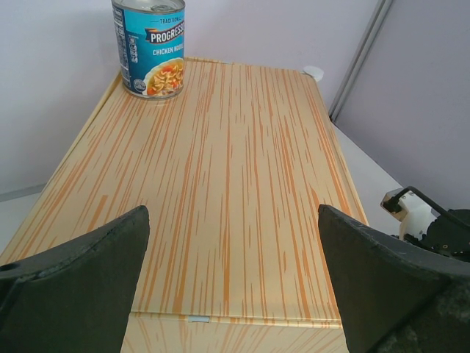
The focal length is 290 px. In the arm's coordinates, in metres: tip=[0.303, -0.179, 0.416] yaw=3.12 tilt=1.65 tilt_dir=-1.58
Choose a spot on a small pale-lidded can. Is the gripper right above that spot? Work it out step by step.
Small pale-lidded can: at (149, 26)
Where the gripper would land: (216, 285)
Offset right in the picture: about -0.097 m
Offset up in the picture: about 0.256 m
Picture right, in the arm's axes = (cos(yaw), sin(yaw)) = (cos(3.12), sin(3.12)) = (-1.000, 0.022)
Picture up, in the arm's axes = (-sin(yaw), cos(yaw)) = (-0.022, -1.000)
Move = offset right * picture right + offset up * picture up = -0.097 * (-1.000, 0.022) + 0.256 * (-0.022, -1.000) = (0.091, -0.258) m
New position = tip + move = (0.303, -0.179) + (0.091, -0.258) = (0.394, -0.437) m
Length of the move = sqrt(0.091^2 + (-0.258)^2) = 0.274 m
Lined up (within 0.02 m)? 0.274 >= 0.02, so no
